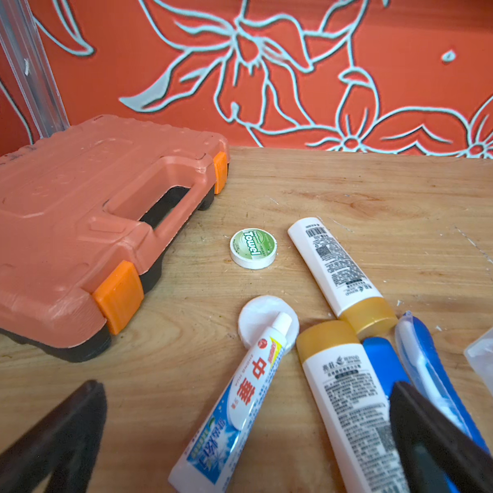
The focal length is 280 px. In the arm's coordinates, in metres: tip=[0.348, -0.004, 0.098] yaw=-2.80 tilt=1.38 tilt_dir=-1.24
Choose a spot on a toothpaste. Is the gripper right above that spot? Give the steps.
Toothpaste: at (238, 406)
Going straight down, the gripper lands at: (246, 474)
Offset right in the image ≈ -0.006 m
Offset up in the image ≈ 0.025 m
Image right, in the arm's axes = (cos(yaw), sin(yaw)) = (cos(-2.80), sin(-2.80)) = (-0.942, -0.335)
Image up, in the arm's axes = (-sin(yaw), cos(yaw)) = (0.335, -0.942)
Move = offset right × image right + offset up × image up = -0.006 × (-0.942, -0.335) + 0.025 × (0.335, -0.942) = (0.014, -0.022) m
Target = tip + move = (0.348, -0.004) + (0.014, -0.022) = (0.362, -0.026) m
Length of the move = √(0.014² + (-0.022)²) = 0.026 m
Lined up (within 0.02 m)? 0.026 ≥ 0.02, so no
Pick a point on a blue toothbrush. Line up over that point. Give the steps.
Blue toothbrush: at (425, 367)
Going straight down, the gripper lands at: (246, 474)
Offset right in the image ≈ 0.115 m
Offset up in the image ≈ 0.050 m
Image right, in the arm's axes = (cos(yaw), sin(yaw)) = (cos(-2.80), sin(-2.80)) = (-0.942, -0.335)
Image up, in the arm's axes = (-sin(yaw), cos(yaw)) = (0.335, -0.942)
Move = offset right × image right + offset up × image up = 0.115 × (-0.942, -0.335) + 0.050 × (0.335, -0.942) = (-0.092, -0.086) m
Target = tip + move = (0.348, -0.004) + (-0.092, -0.086) = (0.256, -0.090) m
Length of the move = √((-0.092)² + (-0.086)²) = 0.126 m
Lined up before the move (within 0.02 m)? 0.126 ≥ 0.02, so no
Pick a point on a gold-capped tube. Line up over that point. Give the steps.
Gold-capped tube: at (335, 268)
Going straight down, the gripper lands at: (246, 474)
Offset right in the image ≈ 0.073 m
Offset up in the image ≈ 0.124 m
Image right, in the arm's axes = (cos(yaw), sin(yaw)) = (cos(-2.80), sin(-2.80)) = (-0.942, -0.335)
Image up, in the arm's axes = (-sin(yaw), cos(yaw)) = (0.335, -0.942)
Move = offset right × image right + offset up × image up = 0.073 × (-0.942, -0.335) + 0.124 × (0.335, -0.942) = (-0.027, -0.141) m
Target = tip + move = (0.348, -0.004) + (-0.027, -0.141) = (0.321, -0.145) m
Length of the move = √((-0.027)² + (-0.141)²) = 0.144 m
Lined up before the move (within 0.02 m)? 0.144 ≥ 0.02, so no
